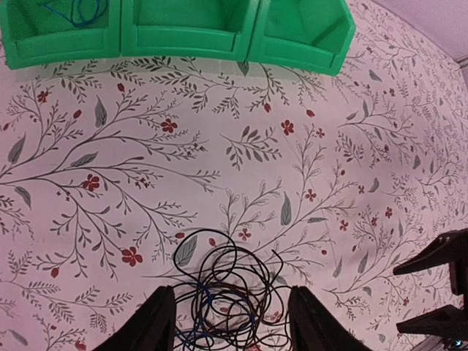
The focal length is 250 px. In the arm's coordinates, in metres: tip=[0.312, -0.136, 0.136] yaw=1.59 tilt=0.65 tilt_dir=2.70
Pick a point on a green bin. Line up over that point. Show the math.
Green bin: at (304, 34)
Spot straight below the gripper: (186, 247)
Error right in the image ≈ 0.148 m
Error up in the image ≈ 0.263 m
Image right, in the arm's axes = (cos(yaw), sin(yaw)) = (cos(1.59), sin(1.59)) = (-0.019, 1.000)
Image up, in the arm's axes = (-sin(yaw), cos(yaw)) = (-1.000, -0.019)
Move = error right × image right + error up × image up = 0.148 × (-0.019, 1.000) + 0.263 × (-1.000, -0.019) = (-0.266, 0.143) m
Goal = tip + move = (0.312, -0.136) + (-0.266, 0.143) = (0.046, 0.007) m
Length of the move = √((-0.266)² + 0.143²) = 0.302 m
Already lined up (within 0.02 m)? 0.302 ≥ 0.02, so no
